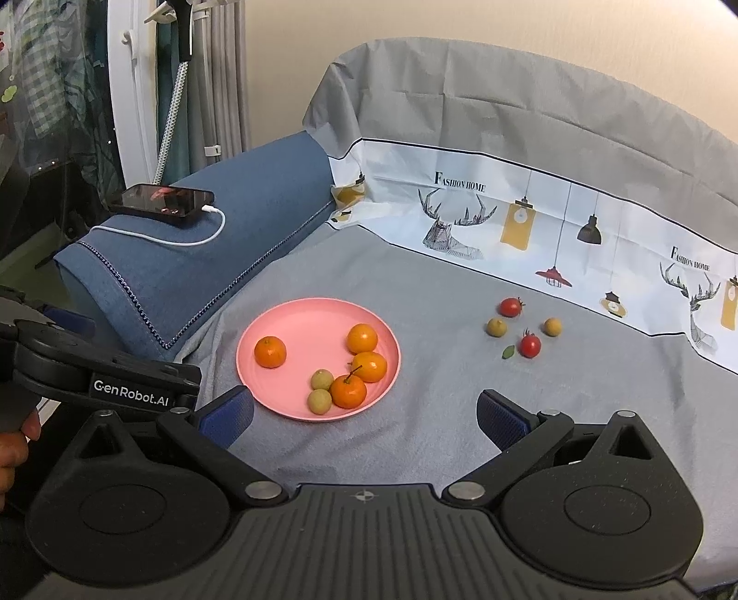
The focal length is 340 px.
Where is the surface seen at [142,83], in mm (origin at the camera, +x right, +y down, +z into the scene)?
(-719, -730, 750)

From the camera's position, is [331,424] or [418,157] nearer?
[331,424]

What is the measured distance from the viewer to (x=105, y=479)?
0.049 metres

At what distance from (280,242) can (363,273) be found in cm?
15.6

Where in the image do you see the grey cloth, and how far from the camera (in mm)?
(439, 437), 354 mm

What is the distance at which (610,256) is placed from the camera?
60.7cm

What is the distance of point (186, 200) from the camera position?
15.74 inches

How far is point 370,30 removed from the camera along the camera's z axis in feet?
2.344

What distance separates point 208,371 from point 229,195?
10.55 inches

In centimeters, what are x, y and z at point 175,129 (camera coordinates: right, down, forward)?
(-52.3, -49.9, 74.8)

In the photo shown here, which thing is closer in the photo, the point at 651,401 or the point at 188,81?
the point at 651,401

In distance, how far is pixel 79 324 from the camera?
0.617ft

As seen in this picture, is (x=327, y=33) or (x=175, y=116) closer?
(x=175, y=116)

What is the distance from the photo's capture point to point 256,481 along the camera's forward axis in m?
0.060

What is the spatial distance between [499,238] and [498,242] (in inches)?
0.55

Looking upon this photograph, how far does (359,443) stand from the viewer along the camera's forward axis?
0.344 meters

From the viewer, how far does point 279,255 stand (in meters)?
0.598

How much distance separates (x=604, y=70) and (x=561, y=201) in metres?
0.390

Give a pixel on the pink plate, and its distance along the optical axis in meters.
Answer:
(276, 401), 0.373 meters
